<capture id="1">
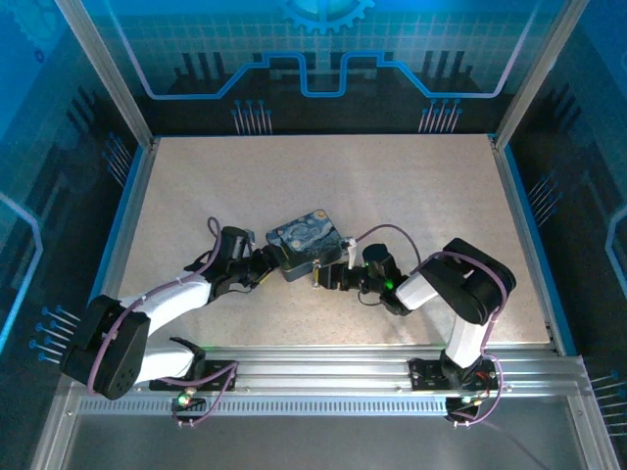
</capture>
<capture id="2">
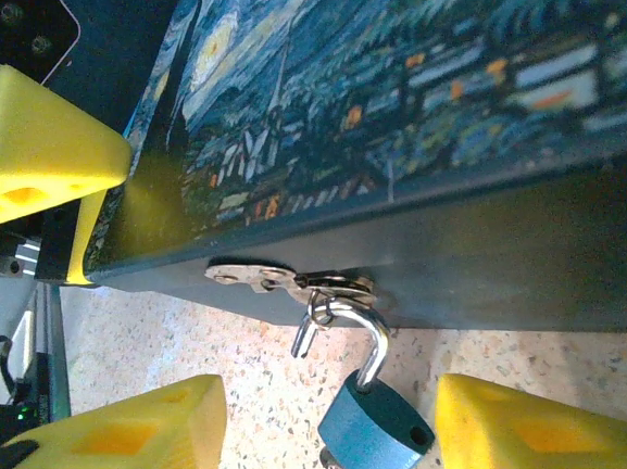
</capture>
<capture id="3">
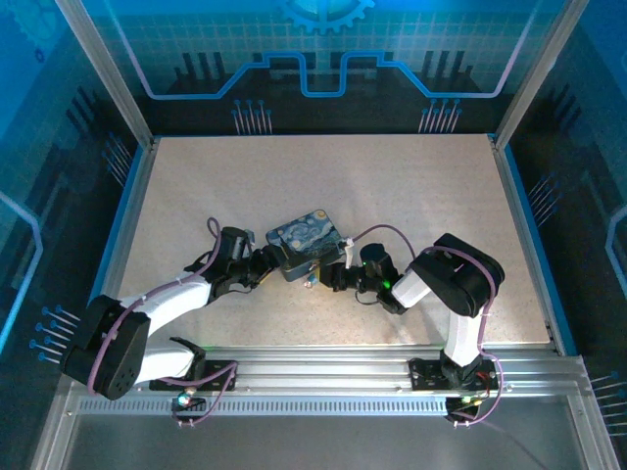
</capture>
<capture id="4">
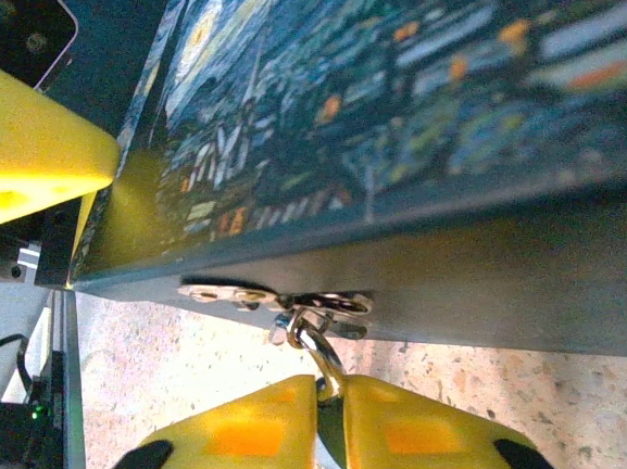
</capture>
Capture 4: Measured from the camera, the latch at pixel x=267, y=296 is 7 cm away.
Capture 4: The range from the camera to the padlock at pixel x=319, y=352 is 9 cm.
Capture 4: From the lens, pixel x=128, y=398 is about 26 cm away.
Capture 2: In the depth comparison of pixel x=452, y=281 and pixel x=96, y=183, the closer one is pixel x=452, y=281.
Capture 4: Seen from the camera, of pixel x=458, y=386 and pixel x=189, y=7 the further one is pixel x=189, y=7.
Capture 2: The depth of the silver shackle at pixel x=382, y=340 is 9 cm.
